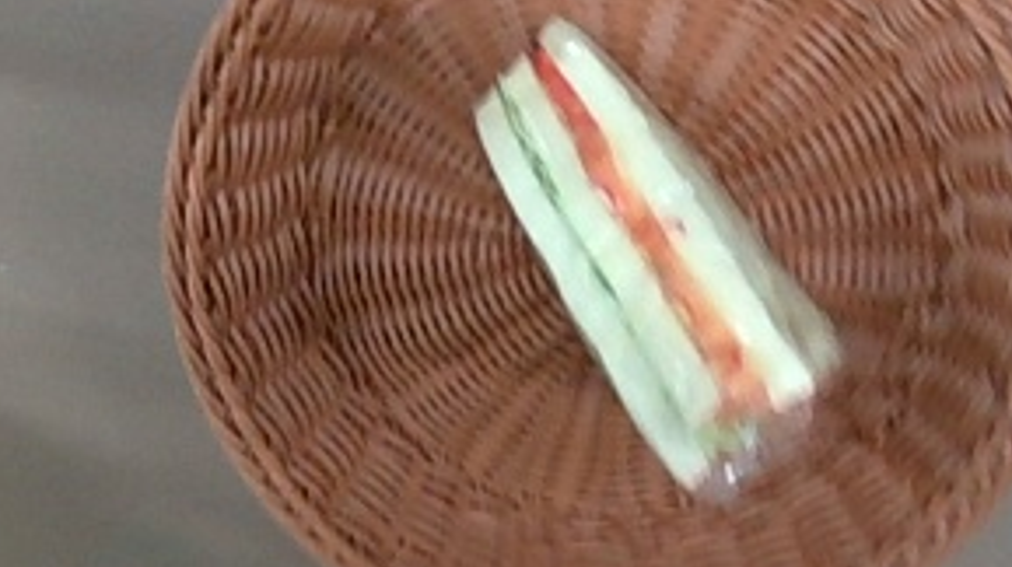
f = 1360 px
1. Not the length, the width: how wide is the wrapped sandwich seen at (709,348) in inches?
2.2
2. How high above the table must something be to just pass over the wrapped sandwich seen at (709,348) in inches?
5.1
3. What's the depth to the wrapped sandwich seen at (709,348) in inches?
14.5
